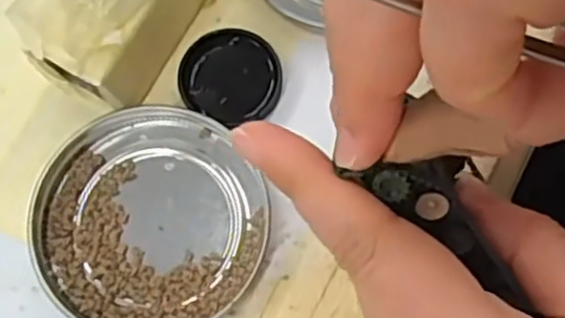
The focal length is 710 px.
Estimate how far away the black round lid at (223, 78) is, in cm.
25.5
